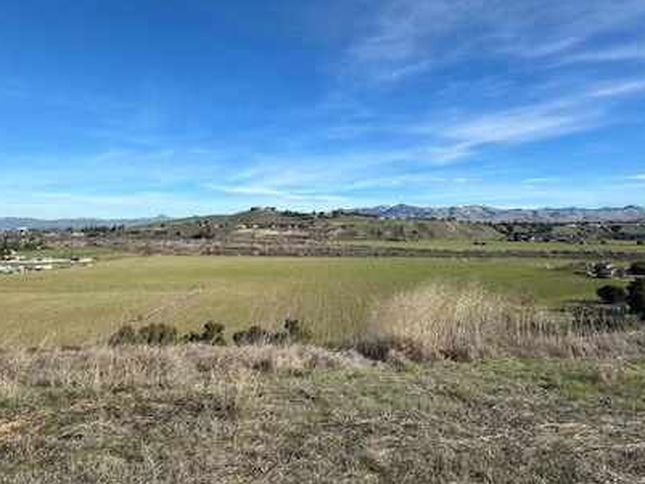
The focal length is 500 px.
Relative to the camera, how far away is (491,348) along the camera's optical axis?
10.2 m

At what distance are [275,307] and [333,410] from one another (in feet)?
162

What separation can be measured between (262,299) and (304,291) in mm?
7406

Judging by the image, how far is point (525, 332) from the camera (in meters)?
11.1

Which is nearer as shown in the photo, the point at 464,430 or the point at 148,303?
the point at 464,430

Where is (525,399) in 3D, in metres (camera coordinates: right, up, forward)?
(2.57, -2.01, 6.36)

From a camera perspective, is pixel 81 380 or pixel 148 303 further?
pixel 148 303

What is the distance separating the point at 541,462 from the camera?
433cm

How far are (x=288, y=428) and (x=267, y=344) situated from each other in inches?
230

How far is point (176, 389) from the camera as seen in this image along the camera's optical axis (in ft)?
22.5

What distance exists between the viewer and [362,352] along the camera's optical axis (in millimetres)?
10749

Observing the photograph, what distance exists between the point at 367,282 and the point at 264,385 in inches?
2770

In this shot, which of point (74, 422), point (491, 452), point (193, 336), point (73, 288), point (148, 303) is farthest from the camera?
point (73, 288)

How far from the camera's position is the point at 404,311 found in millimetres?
11360

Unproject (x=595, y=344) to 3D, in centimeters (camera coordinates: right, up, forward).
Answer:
(569, -216, 1039)

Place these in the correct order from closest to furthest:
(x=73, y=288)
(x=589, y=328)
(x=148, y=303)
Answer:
(x=589, y=328), (x=148, y=303), (x=73, y=288)

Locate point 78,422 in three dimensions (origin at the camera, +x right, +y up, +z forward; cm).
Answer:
(-269, -199, 559)

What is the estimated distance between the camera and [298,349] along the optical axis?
33.0 feet

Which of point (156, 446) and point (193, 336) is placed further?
point (193, 336)

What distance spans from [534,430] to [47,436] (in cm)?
499

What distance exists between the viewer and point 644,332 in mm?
12164

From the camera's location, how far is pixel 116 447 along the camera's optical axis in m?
4.84

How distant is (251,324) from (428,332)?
3706cm
